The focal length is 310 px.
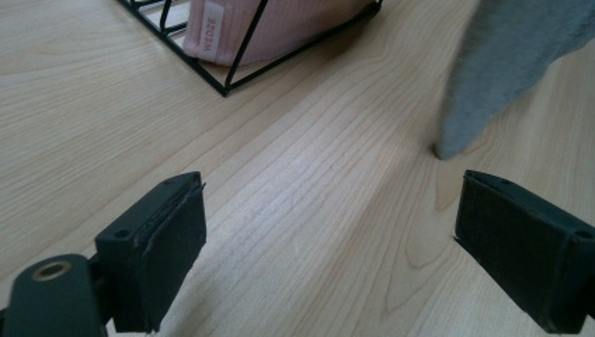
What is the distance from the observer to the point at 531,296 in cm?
6.8

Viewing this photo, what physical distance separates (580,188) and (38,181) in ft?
1.092

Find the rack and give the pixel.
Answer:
(232, 63)

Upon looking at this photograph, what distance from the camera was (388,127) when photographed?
0.208m

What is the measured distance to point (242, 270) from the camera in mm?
138

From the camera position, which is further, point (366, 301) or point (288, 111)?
point (288, 111)

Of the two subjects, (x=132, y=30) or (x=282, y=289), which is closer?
(x=282, y=289)

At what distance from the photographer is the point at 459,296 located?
155 millimetres

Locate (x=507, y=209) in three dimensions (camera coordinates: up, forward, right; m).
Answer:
(-0.010, 0.075, 0.052)

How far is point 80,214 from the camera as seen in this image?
134mm

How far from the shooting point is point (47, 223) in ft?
0.423

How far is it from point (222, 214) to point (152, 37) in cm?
13.4

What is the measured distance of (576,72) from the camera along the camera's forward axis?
1.026 feet

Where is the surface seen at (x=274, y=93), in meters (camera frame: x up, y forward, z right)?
(0.049, 0.199, -0.016)

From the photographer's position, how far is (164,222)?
0.069 meters

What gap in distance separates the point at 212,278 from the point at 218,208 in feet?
0.110

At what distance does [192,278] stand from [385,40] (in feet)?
0.784
